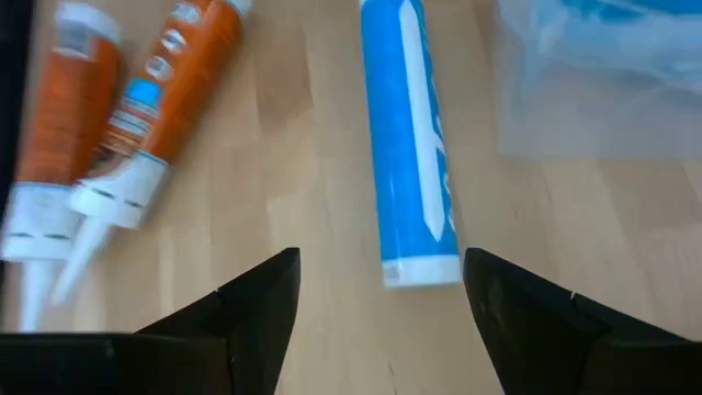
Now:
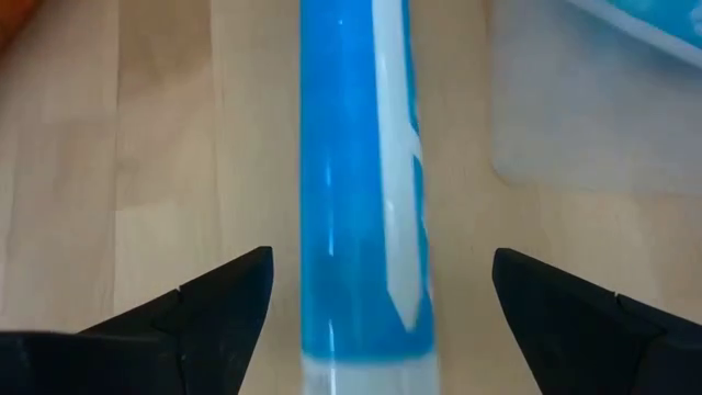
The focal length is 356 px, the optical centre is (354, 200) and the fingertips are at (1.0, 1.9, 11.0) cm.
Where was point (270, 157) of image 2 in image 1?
[354, 162]
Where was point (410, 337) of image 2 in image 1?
[439, 244]
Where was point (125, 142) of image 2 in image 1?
[267, 159]
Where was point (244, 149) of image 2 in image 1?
[337, 158]
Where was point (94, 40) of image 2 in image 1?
[243, 102]
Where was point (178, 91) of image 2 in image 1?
[294, 125]
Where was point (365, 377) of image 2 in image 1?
[417, 263]
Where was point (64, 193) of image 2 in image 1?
[237, 192]
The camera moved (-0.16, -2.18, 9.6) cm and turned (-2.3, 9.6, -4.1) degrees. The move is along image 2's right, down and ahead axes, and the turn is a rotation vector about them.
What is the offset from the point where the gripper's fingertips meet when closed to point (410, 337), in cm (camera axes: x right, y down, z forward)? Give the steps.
In image 1: (439, 244)
Lens distortion: small
Corrected for the turn = (439, 244) rotated by (2.3, -9.6, 4.1) degrees = (375, 232)
Parallax in y = 232 - 337 = -105 px
Pixels from centre = 232 - 200 = 32 px
Depth = (focal length × move down - pixels from centre × move ahead) / parallax = (356 × (-2.18) - 32 × 9.6) / (-105) = (-776.08 - 307.2) / (-105) = -1083.28 / (-105) = 10.3 cm
Right of the camera = (x - centre x) × depth / focal length = (410 - 354) × 10.3 / 356 = 1.6 cm
Down from the camera = (y - centre y) × depth / focal length = (337 - 200) × 10.3 / 356 = 4.0 cm
From the fingertips = (right, down, depth) - fingertips = (1.6, 4.0, 10.3) - (1.0, 1.9, 11.0) = (0.6, 2.1, -0.7) cm
Between the fingers? maybe
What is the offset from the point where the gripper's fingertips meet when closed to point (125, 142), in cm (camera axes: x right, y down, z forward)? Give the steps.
In image 1: (267, 159)
Lens distortion: small
Corrected for the turn = (267, 159) rotated by (2.3, -9.6, 4.1) degrees = (204, 133)
Parallax in x = 204 - 125 = 79 px
Pixels from centre = 204 - 354 = -150 px
Depth = (focal length × move right - pixels from centre × move ahead) / parallax = (356 × (-0.16) - (-150) × 9.6) / 79 = (-56.96 - (-1440)) / 79 = 1383.04 / 79 = 17.5 cm
Right of the camera ≈ -11.4 cm
Down from the camera ≈ -2.9 cm
From the fingertips = (right, down, depth) - fingertips = (-11.4, -2.9, 17.5) - (1.0, 1.9, 11.0) = (-12.4, -4.8, 6.5) cm
Between the fingers? no
